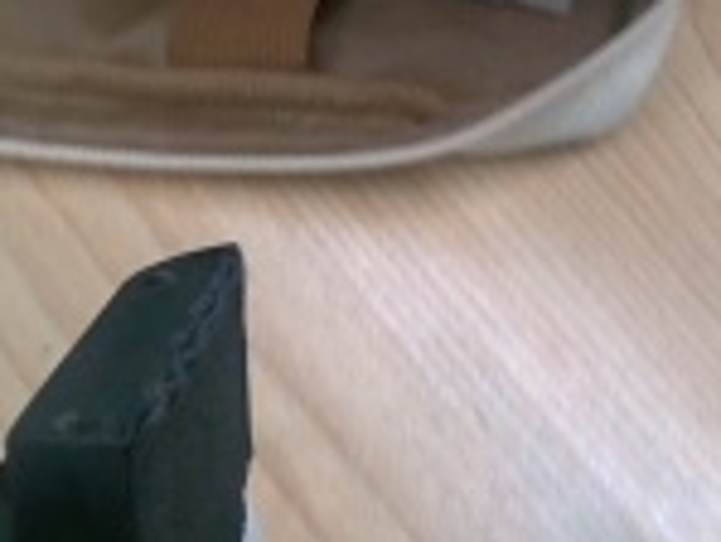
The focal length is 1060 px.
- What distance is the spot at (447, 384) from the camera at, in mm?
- 163 mm.
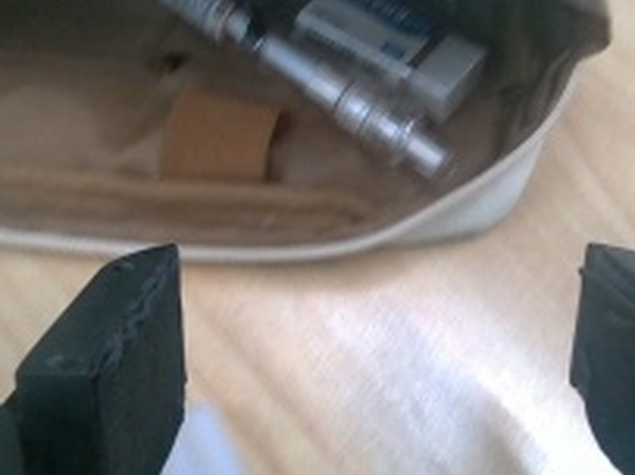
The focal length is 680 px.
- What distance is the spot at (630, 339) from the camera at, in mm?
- 83 mm.
